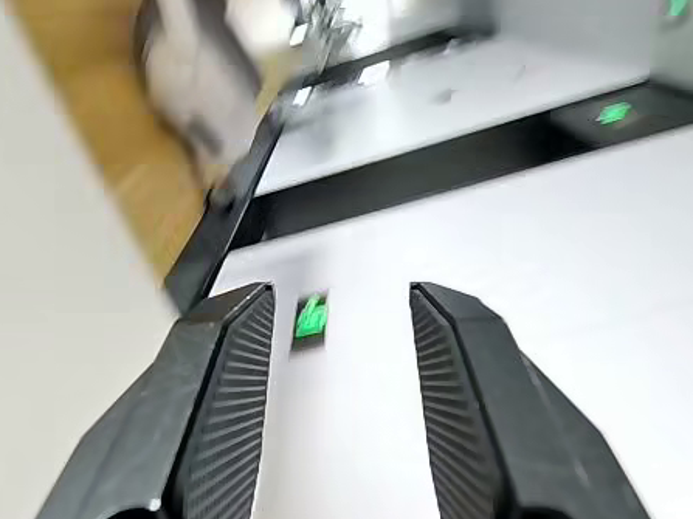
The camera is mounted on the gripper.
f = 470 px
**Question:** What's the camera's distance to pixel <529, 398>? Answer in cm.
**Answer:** 6.3 cm

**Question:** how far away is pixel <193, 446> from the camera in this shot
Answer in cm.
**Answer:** 5.9 cm

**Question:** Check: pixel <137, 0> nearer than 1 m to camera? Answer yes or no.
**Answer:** yes

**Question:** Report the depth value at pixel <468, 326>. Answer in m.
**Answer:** 0.075 m

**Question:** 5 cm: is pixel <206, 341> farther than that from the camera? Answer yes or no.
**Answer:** yes

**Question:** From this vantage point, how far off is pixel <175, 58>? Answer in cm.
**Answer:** 49.7 cm

